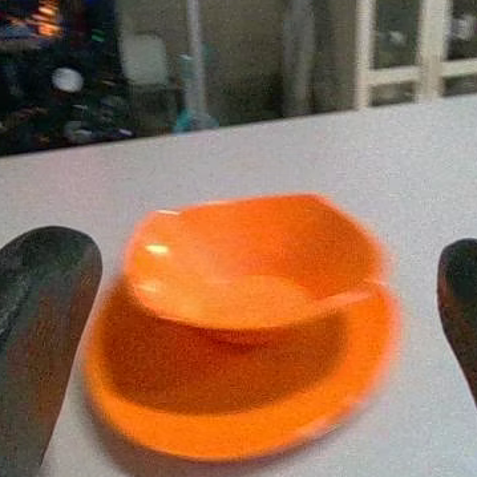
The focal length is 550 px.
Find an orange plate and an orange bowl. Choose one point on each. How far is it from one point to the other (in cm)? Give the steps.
Orange plate: pixel (206, 409), depth ≈ 30.4 cm
Orange bowl: pixel (250, 267), depth ≈ 42.9 cm
Offset across the image ≈ 7.3 cm
Depth offset = 42.9 - 30.4 = 12.5 cm
Straight-line distance = √(offset across the image² + depth offset²) = √(7.3² + 12.5²) = 14.5 cm
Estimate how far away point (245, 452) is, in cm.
27.3
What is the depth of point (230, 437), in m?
0.284
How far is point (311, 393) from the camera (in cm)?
30.8
